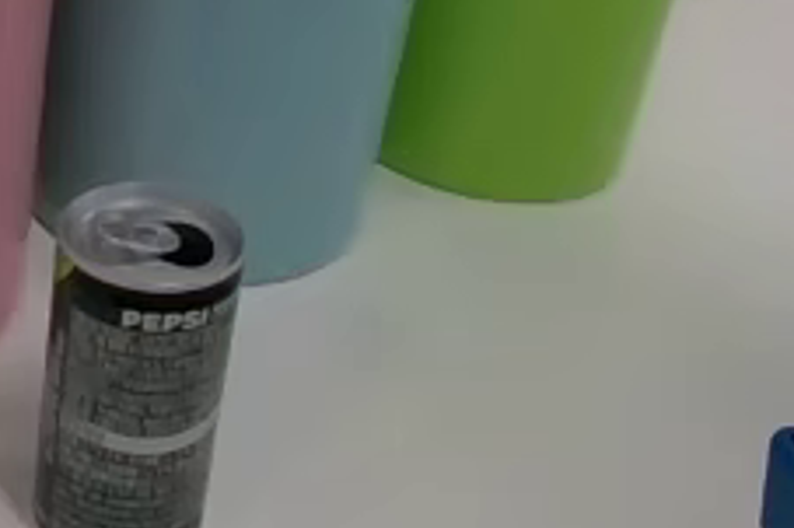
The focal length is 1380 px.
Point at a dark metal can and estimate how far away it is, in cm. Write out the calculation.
Position in the image: (141, 375)
Edges: (42, 370), (220, 385)
Size in the image = sqrt((220 - 42)^2 + (385 - 370)^2) = 179 px
Real size: about 5.0 cm
Depth = focal length * real size / size in the image = 1380 * 5.0 / 179 = 38.5 cm
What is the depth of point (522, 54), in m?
0.610
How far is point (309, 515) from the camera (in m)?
0.435
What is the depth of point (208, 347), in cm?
37.7
